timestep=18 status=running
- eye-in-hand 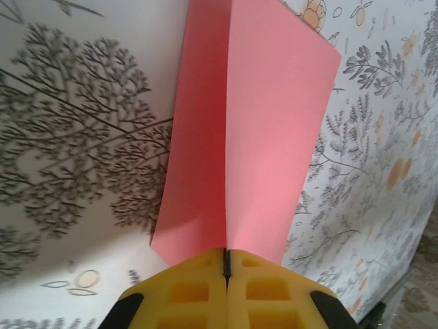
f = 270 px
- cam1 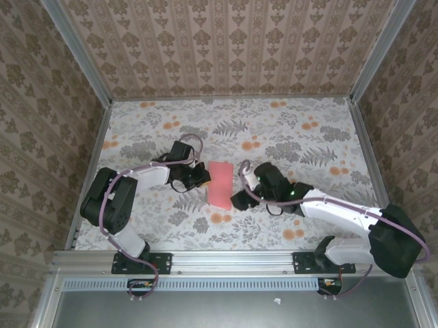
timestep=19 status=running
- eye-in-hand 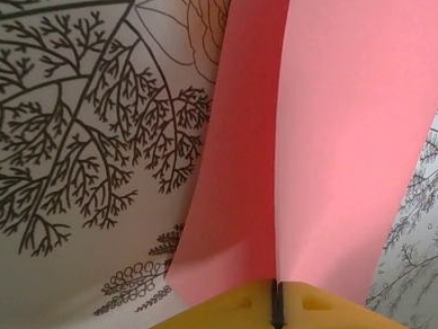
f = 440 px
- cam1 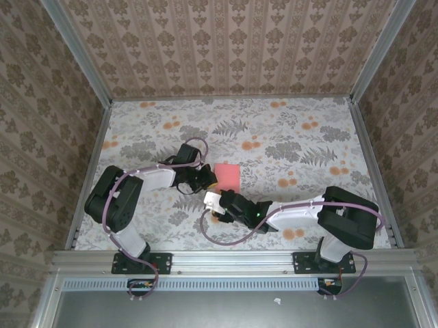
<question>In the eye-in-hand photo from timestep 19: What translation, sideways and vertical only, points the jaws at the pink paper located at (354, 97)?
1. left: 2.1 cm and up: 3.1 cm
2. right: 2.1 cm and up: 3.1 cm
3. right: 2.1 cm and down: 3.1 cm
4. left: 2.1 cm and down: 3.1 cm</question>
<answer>2</answer>
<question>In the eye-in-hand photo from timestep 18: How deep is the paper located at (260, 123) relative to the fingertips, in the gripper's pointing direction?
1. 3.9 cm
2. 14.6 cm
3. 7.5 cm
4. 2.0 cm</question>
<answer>1</answer>
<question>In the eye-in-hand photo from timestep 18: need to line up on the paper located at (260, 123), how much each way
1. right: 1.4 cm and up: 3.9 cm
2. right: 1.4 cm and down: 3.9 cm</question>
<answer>1</answer>
